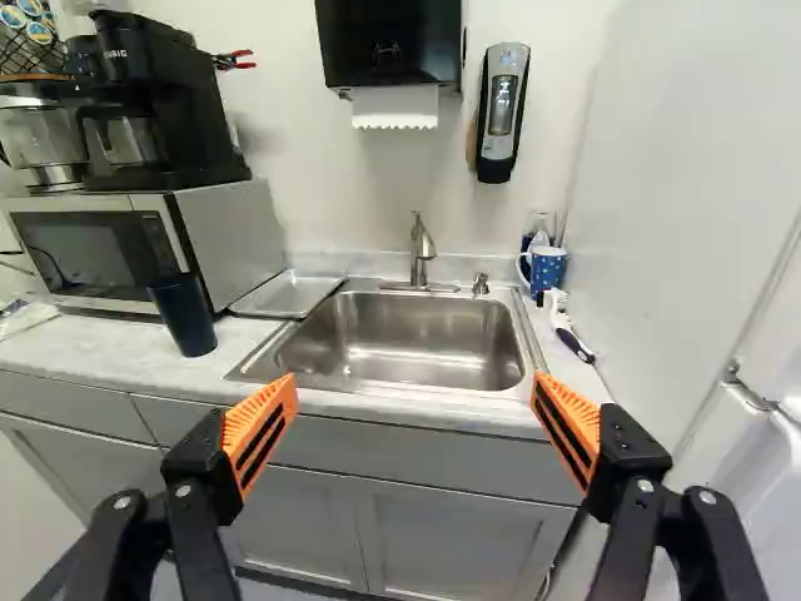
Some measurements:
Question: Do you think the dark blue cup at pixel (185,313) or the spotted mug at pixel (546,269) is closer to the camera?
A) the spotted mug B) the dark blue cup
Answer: B)

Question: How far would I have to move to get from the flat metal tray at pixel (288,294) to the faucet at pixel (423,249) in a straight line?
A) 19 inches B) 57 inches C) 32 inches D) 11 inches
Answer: A)

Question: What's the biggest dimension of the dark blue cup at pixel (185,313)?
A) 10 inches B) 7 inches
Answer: B)

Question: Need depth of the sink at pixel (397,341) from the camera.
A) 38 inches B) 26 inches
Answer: A)

